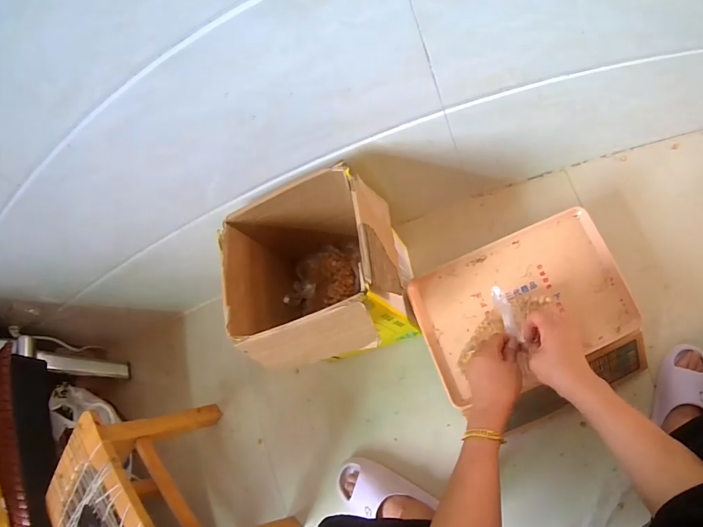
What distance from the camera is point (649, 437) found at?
1.019 feet

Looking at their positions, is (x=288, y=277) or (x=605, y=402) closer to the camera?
(x=605, y=402)

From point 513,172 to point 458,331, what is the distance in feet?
1.108

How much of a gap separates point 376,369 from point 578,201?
521mm

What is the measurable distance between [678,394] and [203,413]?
0.954 metres

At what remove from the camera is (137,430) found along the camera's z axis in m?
0.728

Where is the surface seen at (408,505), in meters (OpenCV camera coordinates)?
(0.074, 0.409, 0.639)

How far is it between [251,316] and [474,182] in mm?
492

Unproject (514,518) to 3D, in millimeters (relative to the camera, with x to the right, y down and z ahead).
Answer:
(267, 468, 635)

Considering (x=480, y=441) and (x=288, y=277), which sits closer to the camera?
(x=480, y=441)

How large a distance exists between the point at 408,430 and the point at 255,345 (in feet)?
1.166

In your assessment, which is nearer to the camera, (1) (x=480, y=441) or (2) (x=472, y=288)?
(1) (x=480, y=441)

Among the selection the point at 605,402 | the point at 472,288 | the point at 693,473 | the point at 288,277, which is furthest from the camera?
the point at 288,277

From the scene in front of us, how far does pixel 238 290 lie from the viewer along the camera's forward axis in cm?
67.4

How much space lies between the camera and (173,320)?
104.8 centimetres

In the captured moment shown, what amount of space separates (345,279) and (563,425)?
46.6 cm

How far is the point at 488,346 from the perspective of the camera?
0.513 m

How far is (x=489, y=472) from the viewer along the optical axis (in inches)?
15.73

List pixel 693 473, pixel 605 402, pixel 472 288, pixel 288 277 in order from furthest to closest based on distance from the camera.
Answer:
pixel 288 277
pixel 472 288
pixel 605 402
pixel 693 473

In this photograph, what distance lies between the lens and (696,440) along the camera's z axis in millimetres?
288

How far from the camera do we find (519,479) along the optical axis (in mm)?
641

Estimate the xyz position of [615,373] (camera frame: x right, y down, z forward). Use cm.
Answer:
(47.8, 20.7, 66.0)

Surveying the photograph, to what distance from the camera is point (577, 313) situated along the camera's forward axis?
23.47 inches
